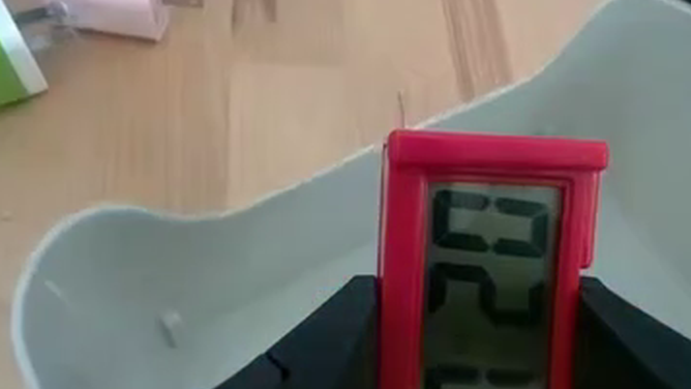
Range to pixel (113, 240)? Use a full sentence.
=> In camera coordinates, pixel (113, 240) has a depth of 0.139 metres.
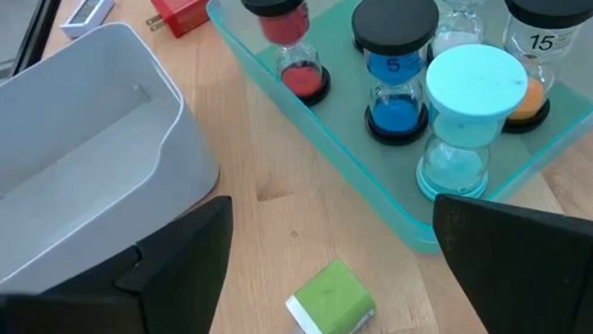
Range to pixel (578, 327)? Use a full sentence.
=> In camera coordinates, pixel (578, 327) has a depth of 0.060 metres.
